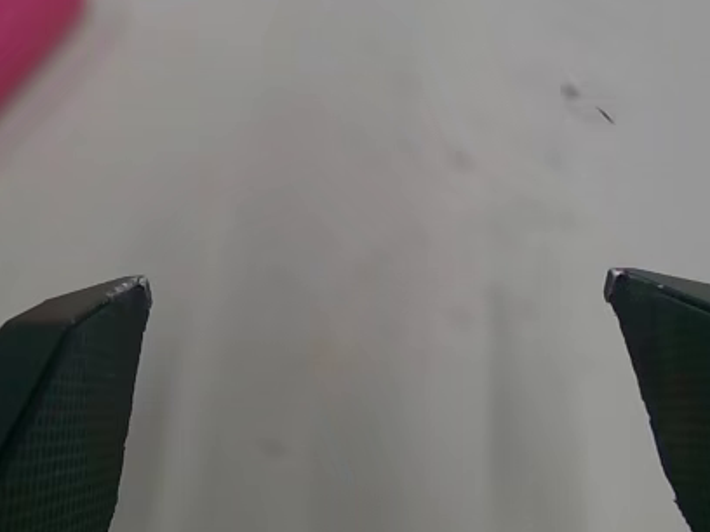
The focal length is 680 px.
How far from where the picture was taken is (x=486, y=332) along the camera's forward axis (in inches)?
6.48

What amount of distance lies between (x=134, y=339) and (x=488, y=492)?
0.085 meters

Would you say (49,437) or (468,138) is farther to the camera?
(468,138)

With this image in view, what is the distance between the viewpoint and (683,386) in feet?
0.283

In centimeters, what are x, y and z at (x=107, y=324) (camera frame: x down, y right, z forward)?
(0.7, -3.1, 8.3)

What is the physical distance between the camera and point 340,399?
0.152 meters

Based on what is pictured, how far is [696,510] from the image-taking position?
0.083 m

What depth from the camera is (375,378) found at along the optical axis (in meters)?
0.156

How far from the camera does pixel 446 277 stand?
171 mm

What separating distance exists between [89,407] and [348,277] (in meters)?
0.097

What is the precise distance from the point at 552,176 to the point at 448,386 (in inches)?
2.74

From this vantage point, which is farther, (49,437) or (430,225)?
(430,225)

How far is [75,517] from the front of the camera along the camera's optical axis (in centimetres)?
7.1

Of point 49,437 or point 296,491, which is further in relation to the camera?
point 296,491

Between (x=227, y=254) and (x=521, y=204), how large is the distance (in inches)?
3.10

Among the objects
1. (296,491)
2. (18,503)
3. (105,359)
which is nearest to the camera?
(18,503)

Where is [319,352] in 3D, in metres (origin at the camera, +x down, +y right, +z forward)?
(0.020, -0.008, 0.157)

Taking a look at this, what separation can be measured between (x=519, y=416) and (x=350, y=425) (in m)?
0.038

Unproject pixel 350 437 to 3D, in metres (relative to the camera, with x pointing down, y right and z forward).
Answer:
(0.037, -0.001, 0.148)

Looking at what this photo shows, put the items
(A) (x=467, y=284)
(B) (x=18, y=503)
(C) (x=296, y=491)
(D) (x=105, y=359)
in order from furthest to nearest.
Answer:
(A) (x=467, y=284), (C) (x=296, y=491), (D) (x=105, y=359), (B) (x=18, y=503)

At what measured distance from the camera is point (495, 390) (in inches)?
6.22

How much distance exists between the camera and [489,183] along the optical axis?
18.5 cm

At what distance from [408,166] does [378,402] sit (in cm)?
6.6
